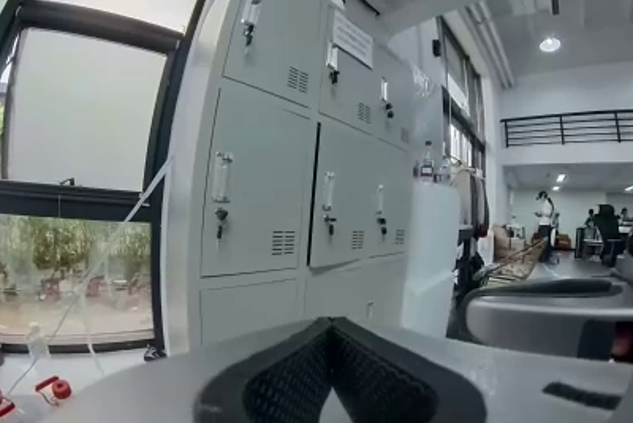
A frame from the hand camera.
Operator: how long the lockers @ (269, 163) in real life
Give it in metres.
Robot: roughly 0.432 metres
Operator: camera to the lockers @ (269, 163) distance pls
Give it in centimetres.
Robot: roughly 57.4 centimetres
